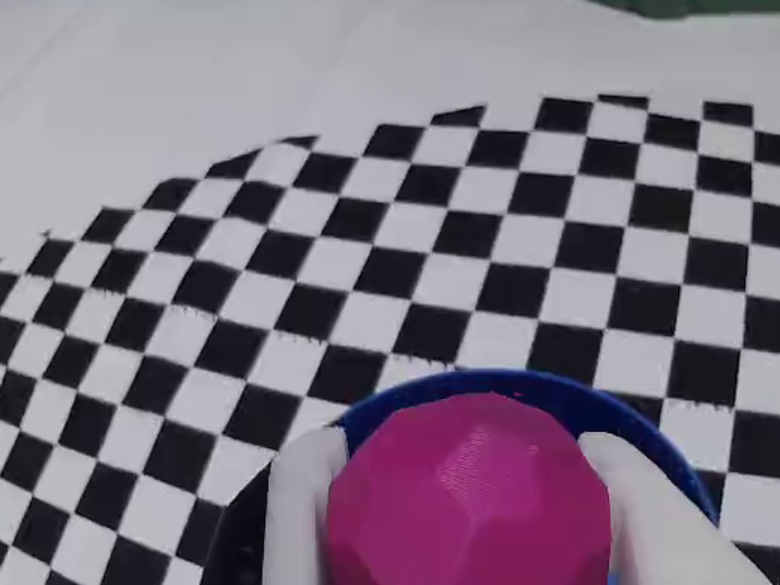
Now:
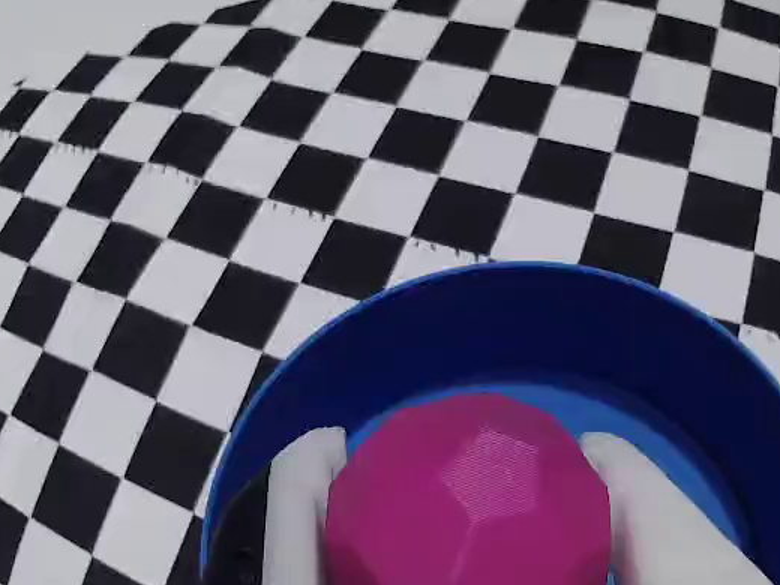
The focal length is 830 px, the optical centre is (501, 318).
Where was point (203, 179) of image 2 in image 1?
[219, 316]
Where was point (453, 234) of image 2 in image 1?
[425, 349]
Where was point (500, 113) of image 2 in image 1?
[457, 243]
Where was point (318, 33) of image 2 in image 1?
[302, 183]
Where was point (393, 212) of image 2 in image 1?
[376, 333]
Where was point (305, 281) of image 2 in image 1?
[309, 394]
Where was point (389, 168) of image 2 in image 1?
[370, 298]
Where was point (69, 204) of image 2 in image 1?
[106, 341]
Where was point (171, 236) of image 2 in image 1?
[197, 365]
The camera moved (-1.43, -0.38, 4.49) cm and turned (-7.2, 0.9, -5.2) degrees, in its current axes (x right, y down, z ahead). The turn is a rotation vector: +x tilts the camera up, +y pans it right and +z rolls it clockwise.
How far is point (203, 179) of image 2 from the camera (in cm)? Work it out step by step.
Same point in image 1: (219, 316)
Lens distortion: too large to triangulate
Depth by eye ~ 20.5 cm
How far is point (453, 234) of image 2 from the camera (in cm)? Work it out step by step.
Same point in image 1: (425, 349)
Lens distortion: small
With the camera's turn undone = (425, 349) rotated by (7.2, -0.9, 5.2) degrees = (414, 237)
Disparity in x = 414 - 453 = -39 px
Pixels from centre = 414 - 501 = -87 px
Depth = (focal length * move right - pixels from centre * move ahead) / disparity = (830 * (-1.43) - (-87) * 4.49) / (-39) = (-1186.9 - (-390.63)) / (-39) = -796.27 / (-39) = 20.4 cm
